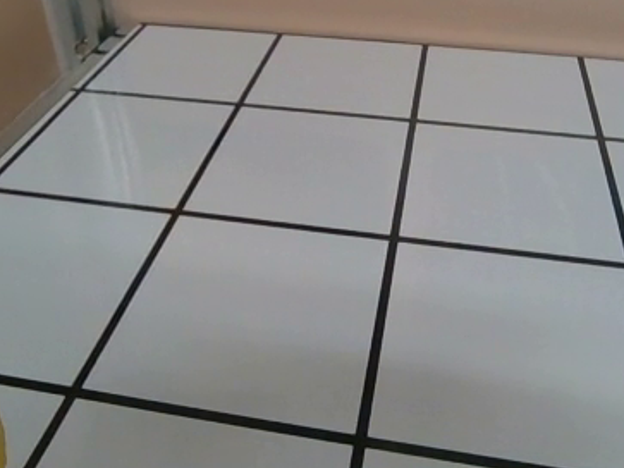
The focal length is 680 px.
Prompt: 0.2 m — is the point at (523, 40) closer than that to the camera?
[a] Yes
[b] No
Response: [b]

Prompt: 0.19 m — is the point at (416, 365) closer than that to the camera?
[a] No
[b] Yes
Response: [a]

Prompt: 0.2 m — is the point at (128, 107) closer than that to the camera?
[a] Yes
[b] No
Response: [b]

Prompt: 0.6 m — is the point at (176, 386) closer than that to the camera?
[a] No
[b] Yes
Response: [b]

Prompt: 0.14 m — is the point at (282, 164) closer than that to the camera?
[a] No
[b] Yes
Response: [a]

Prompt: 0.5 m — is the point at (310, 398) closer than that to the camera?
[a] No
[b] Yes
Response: [b]

